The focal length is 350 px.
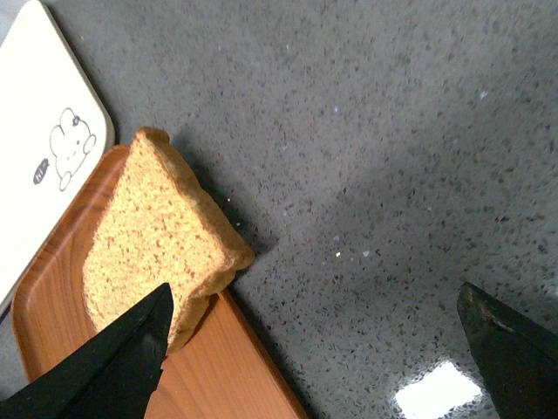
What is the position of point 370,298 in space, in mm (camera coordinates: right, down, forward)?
(45, 43, 173)

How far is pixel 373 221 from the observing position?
0.176 metres

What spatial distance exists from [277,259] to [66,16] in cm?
36.9

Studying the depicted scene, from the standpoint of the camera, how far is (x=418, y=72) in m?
0.172

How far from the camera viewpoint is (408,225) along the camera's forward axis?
167mm

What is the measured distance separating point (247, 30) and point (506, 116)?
167 millimetres

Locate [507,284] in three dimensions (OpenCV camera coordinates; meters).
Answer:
(0.095, 0.030, 0.144)

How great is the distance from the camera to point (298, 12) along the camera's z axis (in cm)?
21.3

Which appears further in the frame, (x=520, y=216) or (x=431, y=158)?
(x=431, y=158)

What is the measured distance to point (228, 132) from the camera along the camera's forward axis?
23.1cm

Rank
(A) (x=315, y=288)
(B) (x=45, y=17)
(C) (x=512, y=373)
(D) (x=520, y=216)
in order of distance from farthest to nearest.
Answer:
(B) (x=45, y=17) → (A) (x=315, y=288) → (D) (x=520, y=216) → (C) (x=512, y=373)

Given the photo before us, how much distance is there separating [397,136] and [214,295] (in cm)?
14.2

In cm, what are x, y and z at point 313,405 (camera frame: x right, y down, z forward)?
(1.8, 10.1, 18.2)

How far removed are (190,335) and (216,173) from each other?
105 millimetres

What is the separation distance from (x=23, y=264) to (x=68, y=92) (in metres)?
0.180

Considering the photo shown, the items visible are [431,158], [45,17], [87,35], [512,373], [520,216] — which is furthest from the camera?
[45,17]

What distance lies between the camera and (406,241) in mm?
167

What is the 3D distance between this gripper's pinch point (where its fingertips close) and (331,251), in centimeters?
8.8

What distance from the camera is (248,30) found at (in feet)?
0.763

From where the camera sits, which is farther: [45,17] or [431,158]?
[45,17]

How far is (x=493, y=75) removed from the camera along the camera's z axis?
155 millimetres

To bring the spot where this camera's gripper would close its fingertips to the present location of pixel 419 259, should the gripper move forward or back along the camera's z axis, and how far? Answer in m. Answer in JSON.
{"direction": "forward", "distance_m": 0.062}

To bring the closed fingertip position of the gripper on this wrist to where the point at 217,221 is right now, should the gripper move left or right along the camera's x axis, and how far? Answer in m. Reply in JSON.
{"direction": "left", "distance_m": 0.041}

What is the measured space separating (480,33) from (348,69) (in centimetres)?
6.4

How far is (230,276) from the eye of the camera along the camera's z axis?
187 mm

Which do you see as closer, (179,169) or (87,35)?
(179,169)

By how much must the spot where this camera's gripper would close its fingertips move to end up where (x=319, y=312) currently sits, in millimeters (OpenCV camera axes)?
(13, 31, 85)
